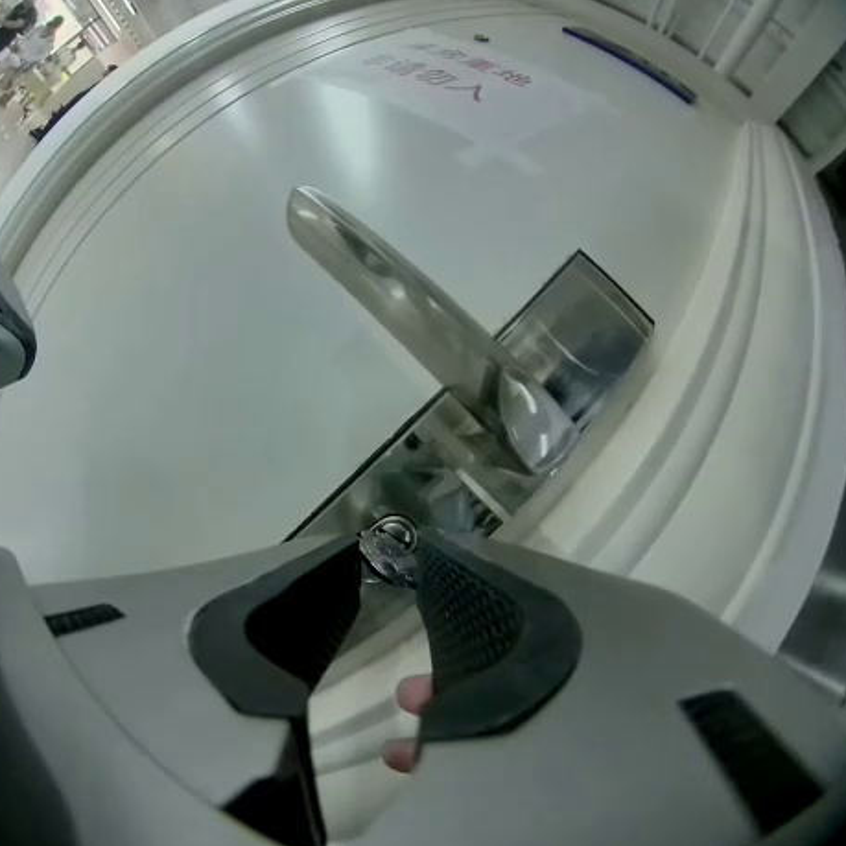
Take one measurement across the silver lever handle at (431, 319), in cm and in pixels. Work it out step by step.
Actual size ≈ 2.0 cm
Edges: (405, 346), (452, 299)
Size in pixels = √((452 − 405)² + (346 − 299)²) = 66 px
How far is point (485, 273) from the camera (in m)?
0.149
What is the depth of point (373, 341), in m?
0.148
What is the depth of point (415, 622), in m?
0.114
